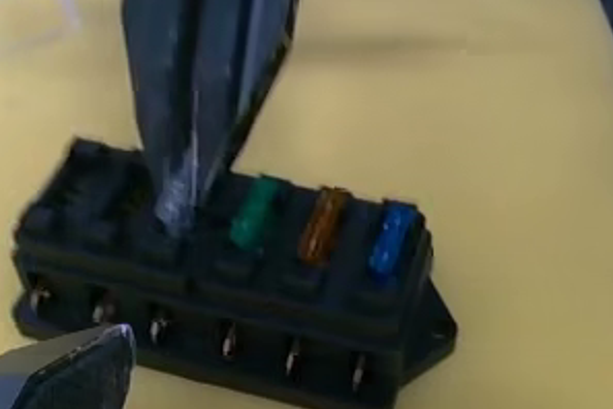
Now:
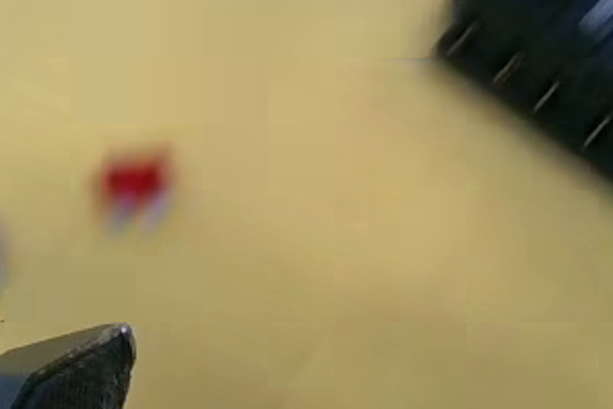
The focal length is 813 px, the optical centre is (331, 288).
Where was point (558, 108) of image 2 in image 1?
[178, 329]
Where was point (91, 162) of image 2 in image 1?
out of view
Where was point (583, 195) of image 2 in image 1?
[254, 406]
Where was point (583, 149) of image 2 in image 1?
[226, 360]
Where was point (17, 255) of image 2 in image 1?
out of view
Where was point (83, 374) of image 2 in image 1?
on the gripper
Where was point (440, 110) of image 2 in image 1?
hidden
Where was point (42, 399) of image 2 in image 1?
on the gripper
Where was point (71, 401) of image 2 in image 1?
on the gripper
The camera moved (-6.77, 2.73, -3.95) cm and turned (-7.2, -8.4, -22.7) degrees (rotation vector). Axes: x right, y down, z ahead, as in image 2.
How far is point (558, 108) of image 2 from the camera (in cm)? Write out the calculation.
Same point in image 1: (178, 329)
Lens distortion: small
Without the rotation = (178, 329) rotated by (7.2, 8.4, 22.7) degrees = (312, 191)
Shift in x = 312 − 558 = -246 px
Pixels from centre = 312 − 331 = -19 px
Depth = (focal length × move right − pixels from centre × move ahead) / shift = (813 × (-6.77) − (-19) × (-3.95)) / (-246) = (-5504.01 − 75.05) / (-246) = -5579.06 / (-246) = 22.7 cm
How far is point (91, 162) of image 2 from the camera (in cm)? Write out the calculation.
Same point in image 1: out of view, so can't triangulate
Estimated depth ≈ 21.7 cm
